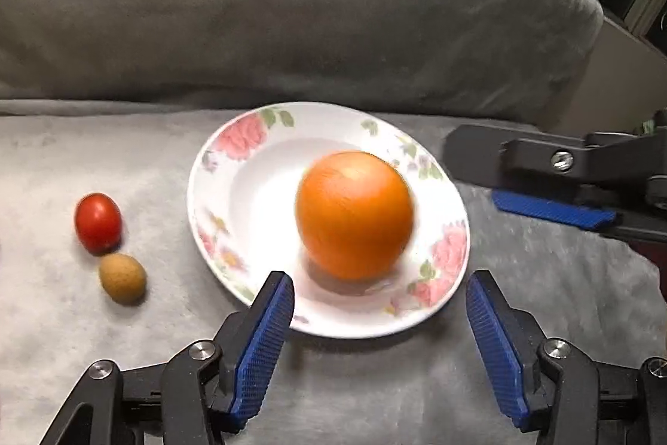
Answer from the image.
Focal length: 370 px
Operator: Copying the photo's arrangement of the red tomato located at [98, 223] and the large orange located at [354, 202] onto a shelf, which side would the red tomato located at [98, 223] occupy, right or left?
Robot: left
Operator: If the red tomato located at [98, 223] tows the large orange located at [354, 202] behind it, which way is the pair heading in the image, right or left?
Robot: left
